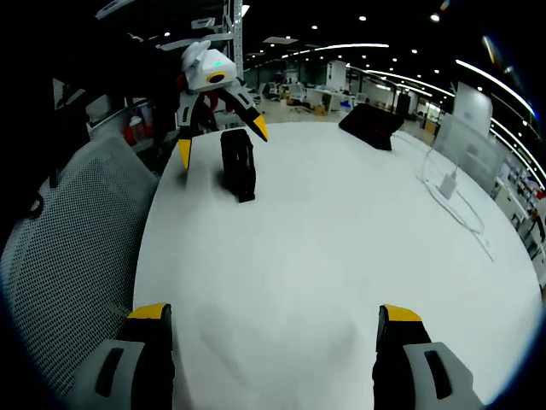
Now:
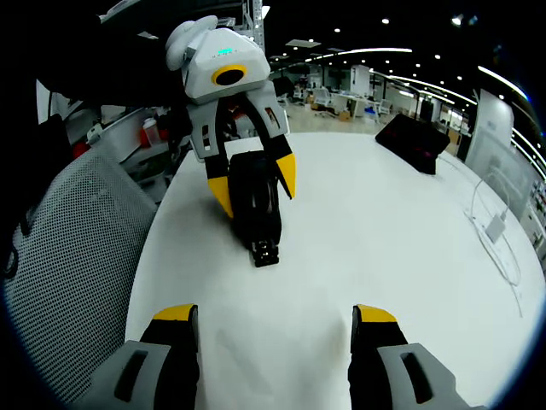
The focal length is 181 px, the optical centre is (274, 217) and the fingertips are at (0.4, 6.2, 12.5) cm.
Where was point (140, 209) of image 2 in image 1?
[145, 181]
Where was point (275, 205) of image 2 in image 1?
[252, 161]
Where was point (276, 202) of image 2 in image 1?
[252, 160]
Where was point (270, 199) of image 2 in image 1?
[248, 157]
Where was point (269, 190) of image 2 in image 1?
[247, 151]
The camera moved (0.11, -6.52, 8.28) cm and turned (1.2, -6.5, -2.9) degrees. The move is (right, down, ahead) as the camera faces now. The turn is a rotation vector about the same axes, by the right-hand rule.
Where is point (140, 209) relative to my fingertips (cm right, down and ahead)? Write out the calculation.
In image 1: (145, 181)
Lens distortion: significant, but it mostly cancels in the depth
Without the rotation = (145, 181) rotated by (-1.2, 6.5, 2.9) degrees = (176, 182)
Disparity in x = 176 − 140 = 36 px
Pixels from centre = 176 − 274 = -98 px
Depth = (focal length × move right − pixels from centre × move ahead) / disparity = (181 × 0.11 − (-98) × 8.28) / 36 = (19.91 − (-811.44)) / 36 = 831.35 / 36 = 23.1 cm
Right of the camera ≈ -21.5 cm
Down from the camera ≈ -1.2 cm
Offset = (right, down, depth) − fingertips = (-21.5, -1.2, 23.1) − (0.4, 6.2, 12.5) = (-21.9, -7.4, 10.6) cm
Between the fingers? no
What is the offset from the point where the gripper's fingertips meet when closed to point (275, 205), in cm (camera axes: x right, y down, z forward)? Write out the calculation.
In image 1: (252, 161)
Lens distortion: too large to triangulate
Depth ≈ 17.2 cm
Right of the camera = (x − centre x) × depth / focal length = (275 − 274) × 17.2 / 181 = 0.1 cm
Down from the camera = (y − centre y) × depth / focal length = (205 − 217) × 17.2 / 181 = -1.1 cm
Offset = (right, down, depth) − fingertips = (0.1, -1.1, 17.2) − (0.4, 6.2, 12.5) = (-0.3, -7.3, 4.7) cm
Between the fingers? no
